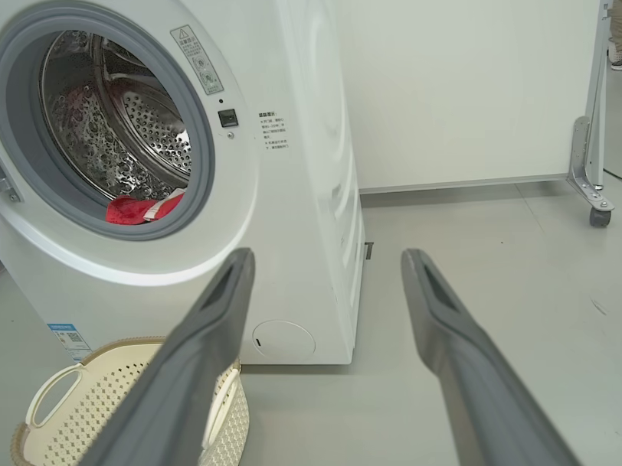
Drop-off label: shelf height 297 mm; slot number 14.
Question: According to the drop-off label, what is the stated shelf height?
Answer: 297 mm

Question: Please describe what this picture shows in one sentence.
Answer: A two-fingered gripper is positioned before an open white front-loading washing machine containing a red and white cloth, with a cream-coloured laundry basket on the grey floor below.

Question: Under 48 cm from the camera, the white panel at <458, 65>? True or false?
Answer: false

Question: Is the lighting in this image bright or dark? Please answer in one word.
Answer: Bright

Question: whats closer to the camera pixel <6, 307> or pixel <31, 109>
Answer: pixel <31, 109>

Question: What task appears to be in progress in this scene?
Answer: The gripper appears to be moving laundry between a washing machine and a basket.

